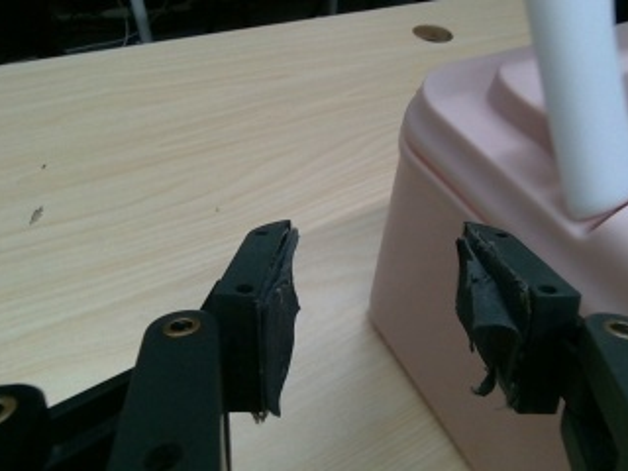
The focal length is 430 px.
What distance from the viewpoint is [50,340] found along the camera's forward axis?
23.4 centimetres

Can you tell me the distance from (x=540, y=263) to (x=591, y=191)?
0.124ft

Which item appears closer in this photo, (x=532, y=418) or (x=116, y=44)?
(x=532, y=418)

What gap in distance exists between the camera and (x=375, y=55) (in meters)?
0.464

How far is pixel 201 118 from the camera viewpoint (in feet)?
1.216

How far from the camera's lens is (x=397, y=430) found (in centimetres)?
20.5

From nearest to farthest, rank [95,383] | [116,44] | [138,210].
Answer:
1. [95,383]
2. [138,210]
3. [116,44]

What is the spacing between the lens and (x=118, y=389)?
0.069 metres

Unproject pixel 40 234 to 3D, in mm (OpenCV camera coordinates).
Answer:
(-174, -1, 282)

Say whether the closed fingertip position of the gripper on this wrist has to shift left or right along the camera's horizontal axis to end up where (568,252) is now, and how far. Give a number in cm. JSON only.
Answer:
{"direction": "right", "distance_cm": 5.1}

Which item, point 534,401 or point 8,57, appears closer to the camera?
point 534,401

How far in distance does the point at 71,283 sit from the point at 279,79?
10.48 inches

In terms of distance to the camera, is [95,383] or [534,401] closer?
[534,401]

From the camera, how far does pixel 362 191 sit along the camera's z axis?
1.044ft

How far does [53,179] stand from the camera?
1.034ft

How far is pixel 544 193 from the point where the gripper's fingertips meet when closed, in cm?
5.3

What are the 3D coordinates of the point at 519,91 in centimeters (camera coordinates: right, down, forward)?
(6.7, -4.7, 13.4)

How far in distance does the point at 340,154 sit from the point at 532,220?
0.250 meters

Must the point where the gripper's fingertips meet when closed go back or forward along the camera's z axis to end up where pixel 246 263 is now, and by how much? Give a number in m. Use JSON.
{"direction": "back", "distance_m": 0.026}

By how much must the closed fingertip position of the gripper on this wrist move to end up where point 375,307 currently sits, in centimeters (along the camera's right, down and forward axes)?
(1.7, 3.1, 11.6)

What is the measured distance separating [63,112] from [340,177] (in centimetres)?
24.1

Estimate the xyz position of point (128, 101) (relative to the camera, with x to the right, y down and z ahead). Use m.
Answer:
(-0.162, -0.118, 0.384)

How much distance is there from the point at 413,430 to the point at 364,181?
183 millimetres

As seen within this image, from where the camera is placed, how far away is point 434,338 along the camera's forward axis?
184 millimetres

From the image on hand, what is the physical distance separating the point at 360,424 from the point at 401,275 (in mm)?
78

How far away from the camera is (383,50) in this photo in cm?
47.4

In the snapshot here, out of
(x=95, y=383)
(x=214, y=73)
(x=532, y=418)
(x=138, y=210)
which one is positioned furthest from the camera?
(x=214, y=73)
